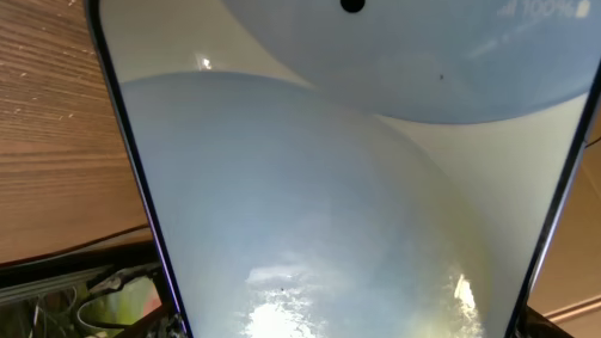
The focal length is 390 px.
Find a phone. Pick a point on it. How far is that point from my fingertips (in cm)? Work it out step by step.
Where the fingertips would meet: pixel (350, 320), depth ≈ 9.5 cm
Phone: pixel (355, 104), depth ≈ 6.3 cm
Forward = object depth − fingertip depth = 6.3 − 9.5 = -3.2 cm
Right of the fingertips ≈ 0.1 cm
Down from the fingertips ≈ -4.6 cm
Distance = √(forward² + right² + down²) = √((-3.2)² + 0.1² + (-4.6)²) = 5.6 cm
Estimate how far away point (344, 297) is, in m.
0.08
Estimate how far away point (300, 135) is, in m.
0.07
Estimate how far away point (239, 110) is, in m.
0.06
